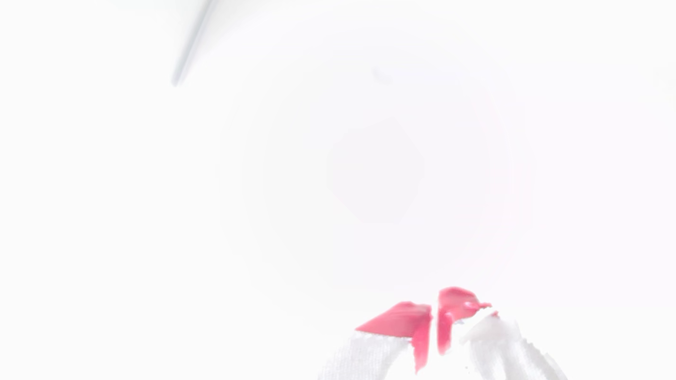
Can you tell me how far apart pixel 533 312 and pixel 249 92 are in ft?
0.863

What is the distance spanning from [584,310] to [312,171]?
22.5cm

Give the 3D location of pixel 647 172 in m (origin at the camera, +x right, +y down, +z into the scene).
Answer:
(0.239, -0.014, 0.405)

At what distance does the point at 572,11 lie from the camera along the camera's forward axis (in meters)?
0.423

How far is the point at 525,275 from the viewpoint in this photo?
402 millimetres

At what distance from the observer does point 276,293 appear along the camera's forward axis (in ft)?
1.344

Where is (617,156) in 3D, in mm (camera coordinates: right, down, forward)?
(212, -26, 408)

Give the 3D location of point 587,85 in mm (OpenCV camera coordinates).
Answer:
(191, -82, 416)

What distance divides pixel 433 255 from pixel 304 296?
0.095 m

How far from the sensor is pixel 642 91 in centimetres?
41.3

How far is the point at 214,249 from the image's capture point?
41.5cm

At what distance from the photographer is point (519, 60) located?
42.1 cm

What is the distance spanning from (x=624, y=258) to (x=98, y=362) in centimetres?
41.4

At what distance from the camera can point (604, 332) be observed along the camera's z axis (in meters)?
0.393

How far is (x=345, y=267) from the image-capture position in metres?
0.410

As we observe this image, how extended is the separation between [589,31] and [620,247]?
0.570 feet

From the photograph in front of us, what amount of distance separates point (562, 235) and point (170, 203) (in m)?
0.288

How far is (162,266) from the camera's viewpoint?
41.4cm
